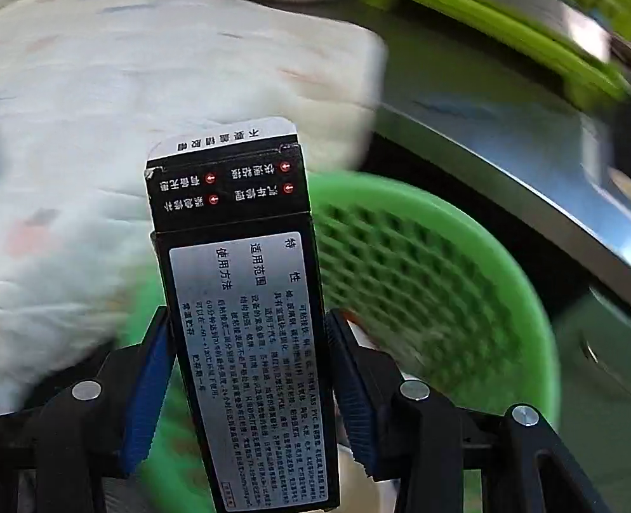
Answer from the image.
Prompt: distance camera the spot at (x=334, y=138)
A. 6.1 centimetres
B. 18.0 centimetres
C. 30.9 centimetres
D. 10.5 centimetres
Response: C

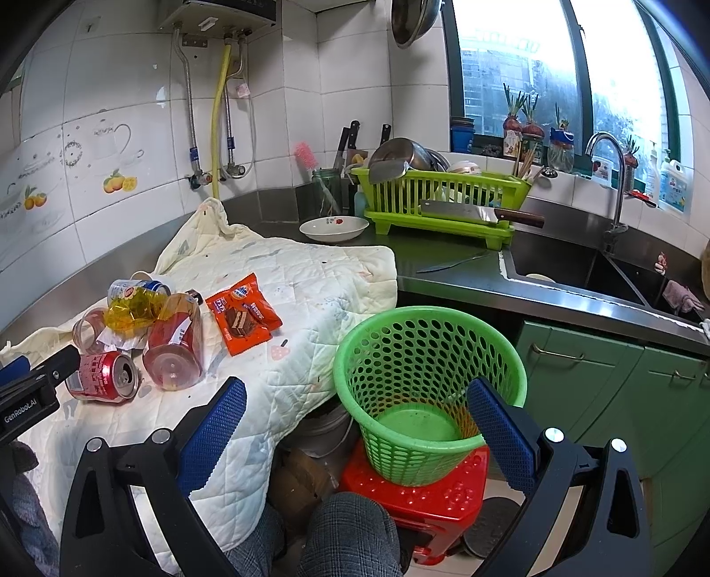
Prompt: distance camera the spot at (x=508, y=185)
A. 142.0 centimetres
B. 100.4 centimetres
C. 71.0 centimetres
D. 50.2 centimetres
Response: D

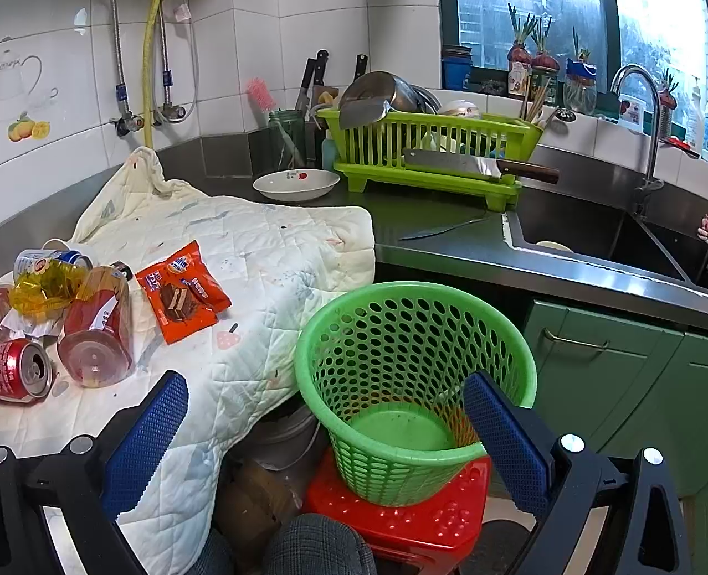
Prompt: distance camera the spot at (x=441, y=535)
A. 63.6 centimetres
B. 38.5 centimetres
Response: B

